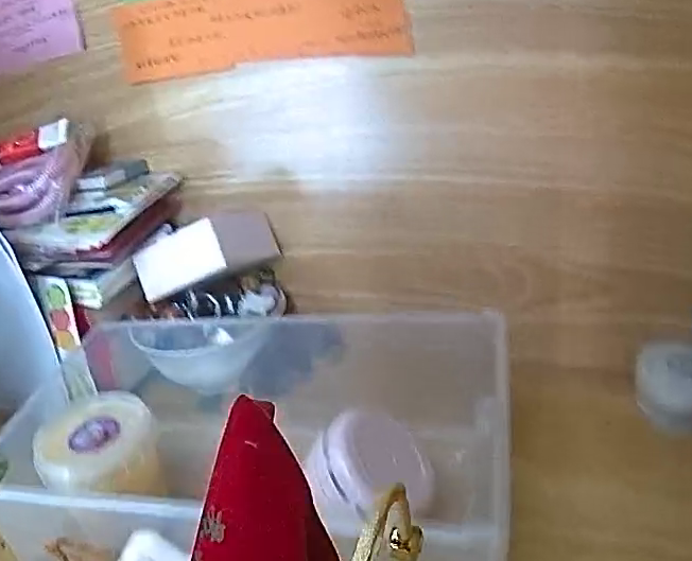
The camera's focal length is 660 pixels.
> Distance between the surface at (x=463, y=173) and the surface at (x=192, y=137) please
19.1 cm
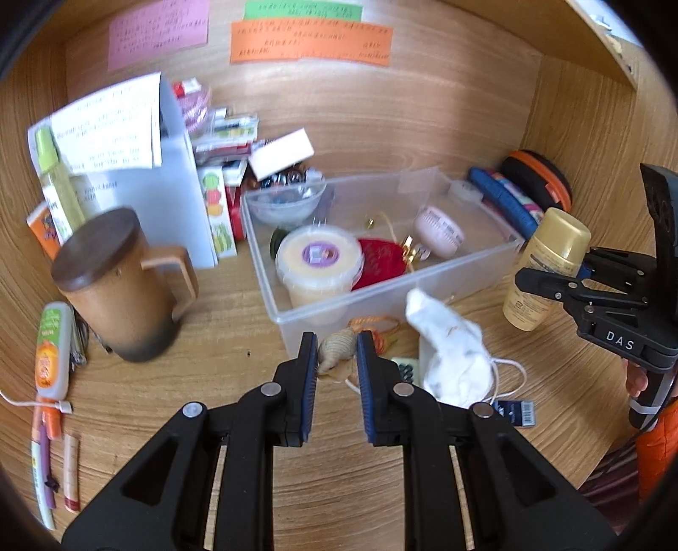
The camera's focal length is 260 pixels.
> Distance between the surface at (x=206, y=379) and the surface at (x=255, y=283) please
11.3 cm
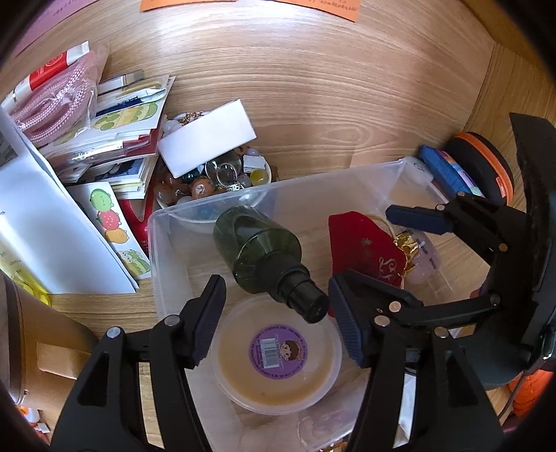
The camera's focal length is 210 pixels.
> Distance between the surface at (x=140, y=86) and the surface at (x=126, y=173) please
6.6 cm
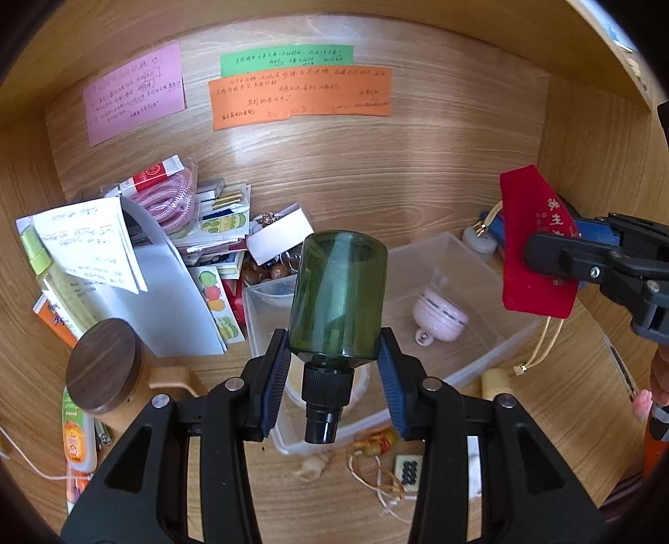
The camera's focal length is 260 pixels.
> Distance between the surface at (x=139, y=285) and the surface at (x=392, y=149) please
31.0 cm
